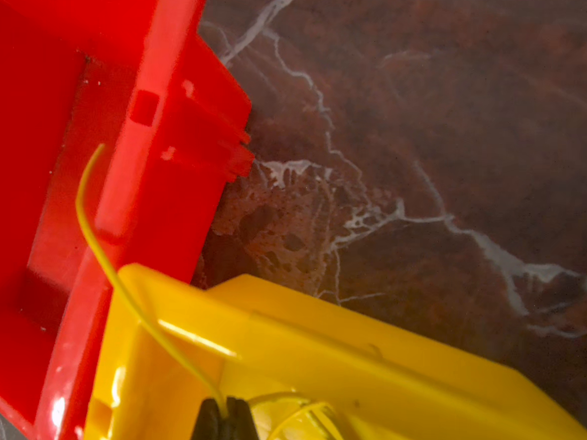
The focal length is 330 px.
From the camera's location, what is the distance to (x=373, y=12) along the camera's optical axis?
5.63 inches

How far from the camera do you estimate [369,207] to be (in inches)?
5.59

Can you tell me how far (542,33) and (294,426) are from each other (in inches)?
6.32

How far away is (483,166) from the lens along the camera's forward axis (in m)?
0.137

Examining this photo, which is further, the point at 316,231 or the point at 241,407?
the point at 316,231

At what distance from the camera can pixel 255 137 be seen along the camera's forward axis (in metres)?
0.149

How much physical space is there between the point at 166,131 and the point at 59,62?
12.2 cm

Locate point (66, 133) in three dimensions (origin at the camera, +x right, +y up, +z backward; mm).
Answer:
(-124, 44, -161)

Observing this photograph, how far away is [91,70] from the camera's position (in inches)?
6.25

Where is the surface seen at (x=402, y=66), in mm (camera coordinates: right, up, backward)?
(40, 55, -141)

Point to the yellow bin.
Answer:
(375,334)

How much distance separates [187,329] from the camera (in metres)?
0.069

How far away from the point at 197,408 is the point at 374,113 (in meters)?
0.123

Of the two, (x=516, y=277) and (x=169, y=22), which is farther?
(x=516, y=277)

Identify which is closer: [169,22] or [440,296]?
[169,22]

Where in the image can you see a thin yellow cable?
(89, 232)

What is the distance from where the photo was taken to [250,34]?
0.151 metres

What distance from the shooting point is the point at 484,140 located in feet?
0.449

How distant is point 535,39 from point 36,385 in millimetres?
237
